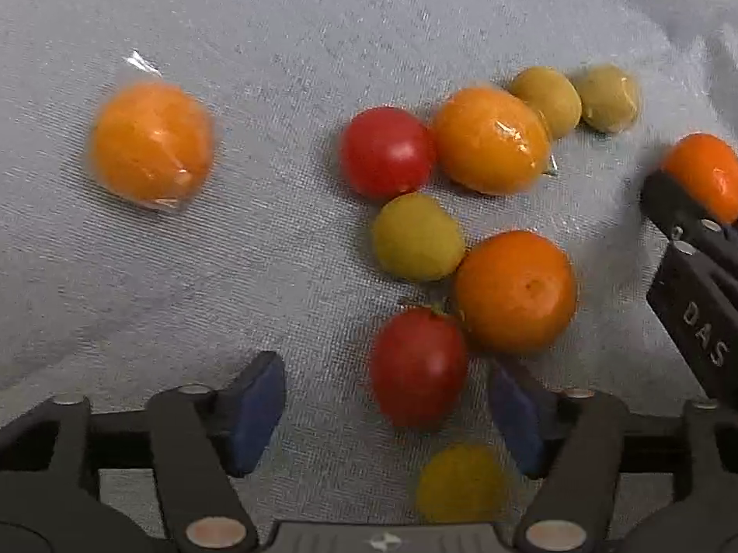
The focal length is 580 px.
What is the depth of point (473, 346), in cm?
17.1
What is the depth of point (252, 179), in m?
0.180
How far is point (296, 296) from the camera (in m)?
0.170
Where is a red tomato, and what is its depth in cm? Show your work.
Pixel: (388, 153)
Opposite edges: (340, 167), (431, 136)
Size in the image = √((431 - 340)² + (167 - 136)²) = 96 px
Actual size ≈ 3.0 cm
Depth = focal length · actual size / size in the image = 580 · 3.0 / 96 = 18.1 cm
